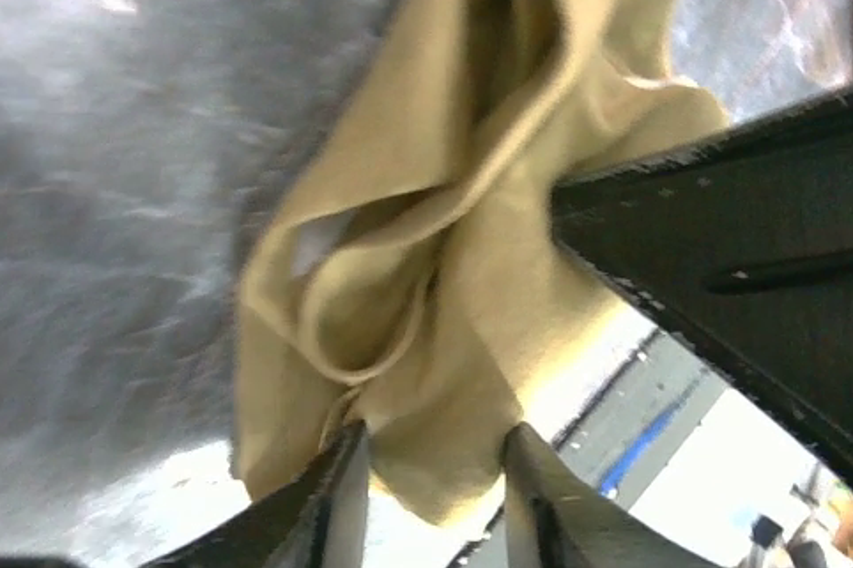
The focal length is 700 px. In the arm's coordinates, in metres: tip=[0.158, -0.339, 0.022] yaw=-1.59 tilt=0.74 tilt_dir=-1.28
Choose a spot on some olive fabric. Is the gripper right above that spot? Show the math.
Olive fabric: pixel (414, 305)
Spot straight below the gripper: (433, 431)
Offset right in the image ~ 0.001 m
Offset up in the image ~ 0.029 m
Image right, in the arm's axes = (cos(yaw), sin(yaw)) = (cos(-1.59), sin(-1.59)) = (-0.019, -1.000)
Image up, in the arm's axes = (-sin(yaw), cos(yaw)) = (1.000, -0.019)
Move = offset right * image right + offset up * image up = 0.001 * (-0.019, -1.000) + 0.029 * (1.000, -0.019) = (0.029, -0.002) m
Target = tip + move = (0.158, -0.339) + (0.029, -0.002) = (0.187, -0.341) m
Length of the move = sqrt(0.029**2 + (-0.002)**2) = 0.029 m
Lined up (within 0.02 m)? 0.029 >= 0.02, so no
